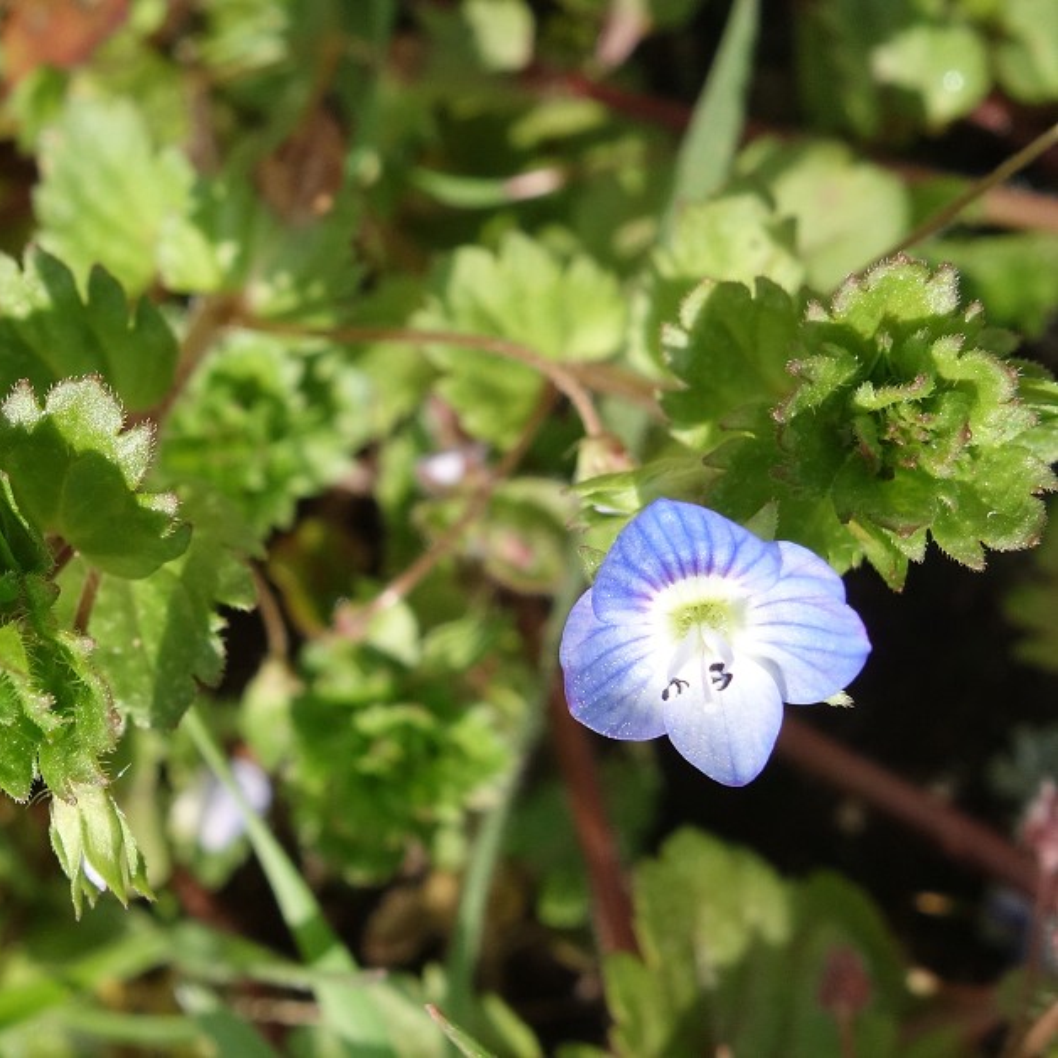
> Report the point-to-point distance between the blue flower @ (706, 639) and the hairy green leaf @ (69, 475). (Unit: cm) Just the number.
2.2
> Report the point-to-point distance between the reddish stem @ (592, 826) and the point at (957, 514). (Unit: cm) Just the number.
3.4
> Report the point-to-point distance between the point at (179, 790) and the point at (848, 186). (Unit: cm) Just the number.
4.3
> Give the depth of the hairy green leaf @ (69, 475) relative to the camera. (Unit: cm) Just the number.
7.1
> Could you estimate how far the blue flower @ (706, 639) is from the camera? (Unit: cm) Just the number.
7.2
> Find which of the point at (110, 492) and the point at (179, 790) lies farther from the camera.
point at (179, 790)
> Which one is closer up, the point at (848, 186) or the point at (957, 514)?
point at (957, 514)
